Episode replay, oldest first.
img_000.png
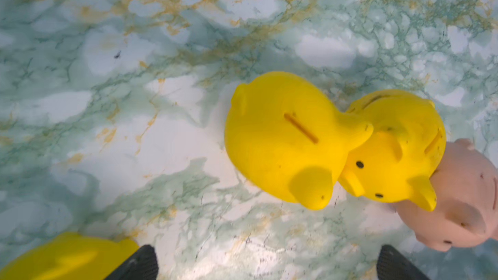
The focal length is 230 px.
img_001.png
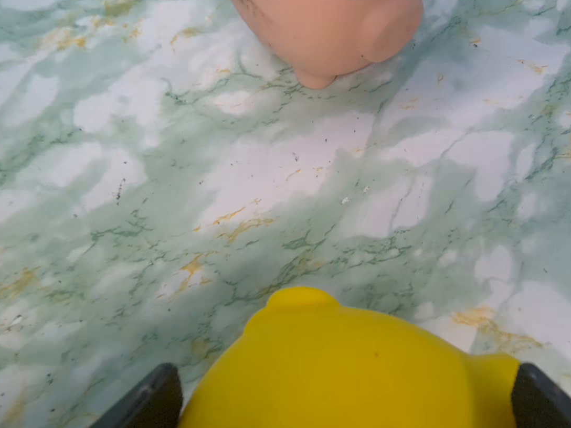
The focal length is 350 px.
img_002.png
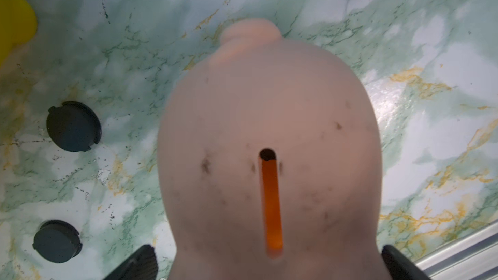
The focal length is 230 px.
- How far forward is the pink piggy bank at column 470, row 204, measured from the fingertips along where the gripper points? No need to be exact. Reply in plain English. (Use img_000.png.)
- 111 millimeters along the approach axis.
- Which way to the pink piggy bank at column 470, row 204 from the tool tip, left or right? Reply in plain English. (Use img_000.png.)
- The pink piggy bank at column 470, row 204? right.
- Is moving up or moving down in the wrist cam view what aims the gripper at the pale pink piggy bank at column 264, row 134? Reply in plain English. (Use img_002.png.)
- That's a move up.
